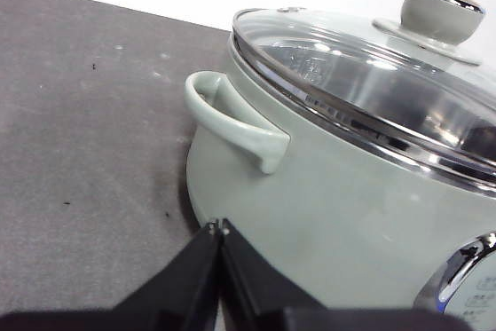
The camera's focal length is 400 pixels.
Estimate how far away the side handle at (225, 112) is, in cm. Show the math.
Physical span ≈ 7.5 cm
Endpoints: (188, 76), (278, 164)
Apparent span = √((278 − 188)² + (164 − 76)²) = 126 px
Distance = focal length × physical span ÷ apparent span = 400 × 7.5 ÷ 126 = 23.8 cm
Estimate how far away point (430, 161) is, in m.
0.19
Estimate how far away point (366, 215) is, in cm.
19.8
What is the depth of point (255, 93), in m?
0.22
